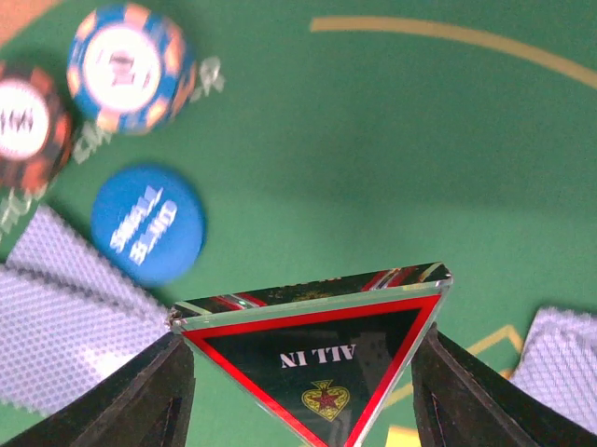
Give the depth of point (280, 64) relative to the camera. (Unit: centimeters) Its depth is about 14 centimeters.
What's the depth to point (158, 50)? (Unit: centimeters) 12 centimeters from the camera.
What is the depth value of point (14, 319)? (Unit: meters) 0.16 meters or so.
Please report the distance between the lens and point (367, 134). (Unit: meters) Estimated at 0.14 meters.
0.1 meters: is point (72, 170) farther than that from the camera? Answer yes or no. yes
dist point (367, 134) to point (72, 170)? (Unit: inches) About 5 inches.
